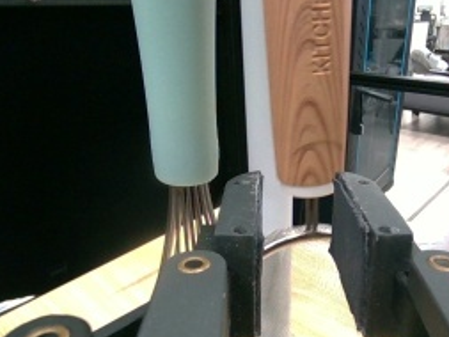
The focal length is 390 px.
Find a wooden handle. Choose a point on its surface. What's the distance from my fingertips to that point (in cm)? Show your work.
Where the fingertips would meet: at (306, 215), depth ≈ 11.2 cm
Wooden handle: at (309, 78), depth ≈ 11.1 cm
Ahead = object depth - fingertip depth = 11.1 - 11.2 = -0.1 cm
Right of the fingertips ≈ 0.1 cm
Down from the fingertips ≈ -3.9 cm
Distance = sqrt(ahead^2 + right^2 + down^2) = sqrt((-0.1)^2 + 0.1^2 + (-3.9)^2) = 3.9 cm
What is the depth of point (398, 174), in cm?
248.3
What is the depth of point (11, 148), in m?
1.004
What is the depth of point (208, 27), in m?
0.107
